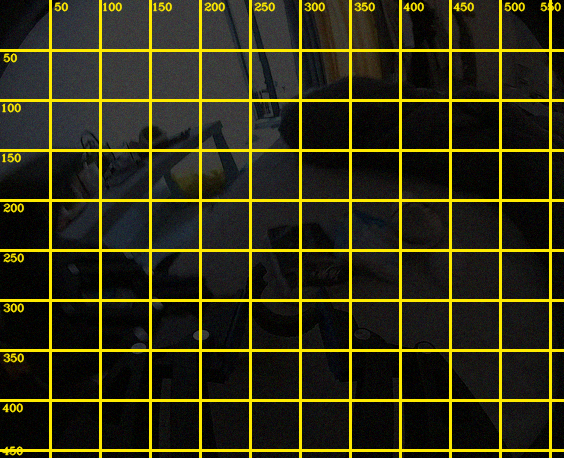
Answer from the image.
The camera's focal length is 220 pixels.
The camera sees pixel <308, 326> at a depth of 97 millimeters.
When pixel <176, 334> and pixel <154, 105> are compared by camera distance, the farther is pixel <154, 105>.
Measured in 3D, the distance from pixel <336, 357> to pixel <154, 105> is 1458 millimeters.
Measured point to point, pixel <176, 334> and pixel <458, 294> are 238 millimeters apart.
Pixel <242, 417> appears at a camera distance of 99 millimeters.
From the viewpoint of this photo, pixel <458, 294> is 132 millimeters away.
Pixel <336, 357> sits 71 millimeters from the camera.
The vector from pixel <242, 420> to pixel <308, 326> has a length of 81 millimeters.
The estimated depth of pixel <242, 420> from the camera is 98 millimeters.
